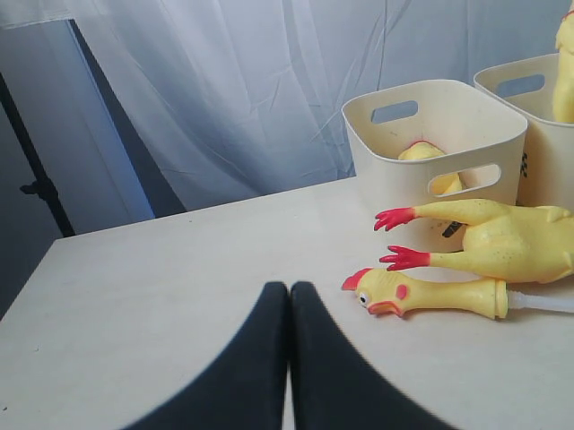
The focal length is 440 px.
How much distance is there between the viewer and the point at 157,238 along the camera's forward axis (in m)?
0.722

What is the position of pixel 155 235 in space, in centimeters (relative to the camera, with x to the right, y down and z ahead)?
(-21.6, 6.7, 73.5)

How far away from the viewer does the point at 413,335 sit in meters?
0.456

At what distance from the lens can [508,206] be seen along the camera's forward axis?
48.2 cm

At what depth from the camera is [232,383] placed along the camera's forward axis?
0.070 metres

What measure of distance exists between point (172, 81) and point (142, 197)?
0.382 meters

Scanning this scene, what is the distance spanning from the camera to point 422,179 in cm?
47.9

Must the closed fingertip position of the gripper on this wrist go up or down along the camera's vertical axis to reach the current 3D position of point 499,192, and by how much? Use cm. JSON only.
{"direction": "up", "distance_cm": 3.5}

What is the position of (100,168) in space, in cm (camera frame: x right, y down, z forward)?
(-46.4, -6.5, 111.5)

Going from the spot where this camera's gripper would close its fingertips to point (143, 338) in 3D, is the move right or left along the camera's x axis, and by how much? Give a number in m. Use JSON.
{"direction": "left", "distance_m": 0.172}

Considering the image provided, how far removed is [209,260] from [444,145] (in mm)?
403

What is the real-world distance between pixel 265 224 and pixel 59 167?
2.242 feet

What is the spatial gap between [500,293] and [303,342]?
41.3 cm

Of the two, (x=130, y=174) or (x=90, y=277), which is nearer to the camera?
(x=90, y=277)

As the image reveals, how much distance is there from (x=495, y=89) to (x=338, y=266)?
1.202 feet

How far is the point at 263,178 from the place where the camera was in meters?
0.999

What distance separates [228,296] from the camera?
0.564m

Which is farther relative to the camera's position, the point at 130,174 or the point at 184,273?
the point at 130,174

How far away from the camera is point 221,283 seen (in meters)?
0.589

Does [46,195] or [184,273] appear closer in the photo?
[184,273]

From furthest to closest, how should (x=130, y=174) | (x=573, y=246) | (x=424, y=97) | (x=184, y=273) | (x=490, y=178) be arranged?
1. (x=130, y=174)
2. (x=424, y=97)
3. (x=184, y=273)
4. (x=490, y=178)
5. (x=573, y=246)

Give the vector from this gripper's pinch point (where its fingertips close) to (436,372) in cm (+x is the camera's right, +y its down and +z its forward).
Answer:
(13.9, 13.4, 29.7)

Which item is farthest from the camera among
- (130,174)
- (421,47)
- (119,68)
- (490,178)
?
(130,174)

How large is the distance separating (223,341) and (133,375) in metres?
0.102

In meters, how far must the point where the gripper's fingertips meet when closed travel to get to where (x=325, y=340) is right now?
0.035

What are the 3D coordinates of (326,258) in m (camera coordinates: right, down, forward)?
(0.054, 0.086, 0.590)

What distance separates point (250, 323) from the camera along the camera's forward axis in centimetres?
9.2
